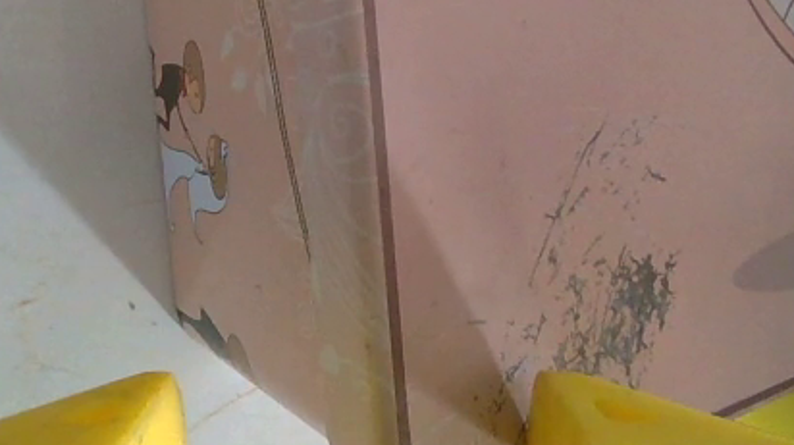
Question: if the hand moves 5 centimetres straight ahead, does it still fall short of the box at [534, 16]
Answer yes or no.
Answer: no

Question: In which lateral direction, left or right, does the box at [534, 16] sit relative to the gripper?
Answer: right

